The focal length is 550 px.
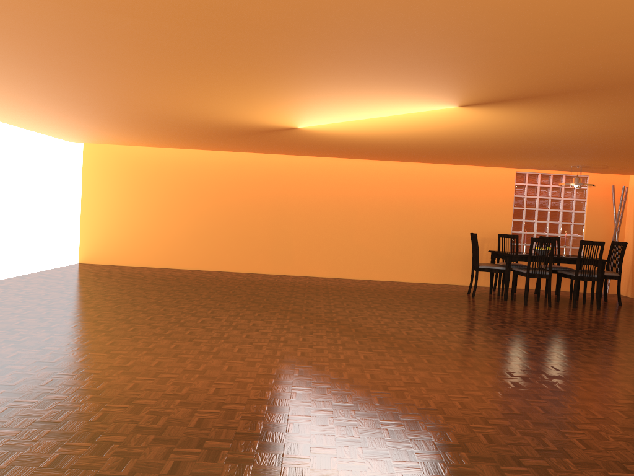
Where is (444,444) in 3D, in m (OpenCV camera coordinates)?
(0.54, 0.87, 2.31)

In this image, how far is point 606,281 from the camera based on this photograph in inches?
282

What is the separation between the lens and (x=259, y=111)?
437 cm

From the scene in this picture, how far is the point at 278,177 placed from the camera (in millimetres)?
8019

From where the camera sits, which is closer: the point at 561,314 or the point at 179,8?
the point at 179,8

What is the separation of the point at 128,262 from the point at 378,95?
18.6 ft

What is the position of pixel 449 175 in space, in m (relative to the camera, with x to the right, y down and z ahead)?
(1.93, -0.92, 8.02)

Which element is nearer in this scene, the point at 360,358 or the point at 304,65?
the point at 304,65

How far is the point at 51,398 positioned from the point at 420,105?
2.83 meters

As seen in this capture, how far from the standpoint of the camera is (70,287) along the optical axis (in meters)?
5.80

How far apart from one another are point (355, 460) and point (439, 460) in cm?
34

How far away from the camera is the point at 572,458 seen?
7.36 feet

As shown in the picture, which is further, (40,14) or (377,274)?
(377,274)

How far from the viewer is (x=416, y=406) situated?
276cm

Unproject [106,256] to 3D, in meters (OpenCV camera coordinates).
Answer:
(-3.10, 0.28, 8.06)

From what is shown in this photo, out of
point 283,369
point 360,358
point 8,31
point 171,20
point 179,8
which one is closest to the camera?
point 179,8

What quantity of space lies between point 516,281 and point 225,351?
5187 mm

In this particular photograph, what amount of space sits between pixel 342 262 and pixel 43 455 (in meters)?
6.24

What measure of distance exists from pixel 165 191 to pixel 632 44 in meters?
6.74

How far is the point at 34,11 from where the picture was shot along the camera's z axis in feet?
7.58

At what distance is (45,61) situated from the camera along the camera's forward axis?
3153mm

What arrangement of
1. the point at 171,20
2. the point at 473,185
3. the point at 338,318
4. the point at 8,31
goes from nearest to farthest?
the point at 171,20, the point at 8,31, the point at 338,318, the point at 473,185

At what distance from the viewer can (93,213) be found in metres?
8.03
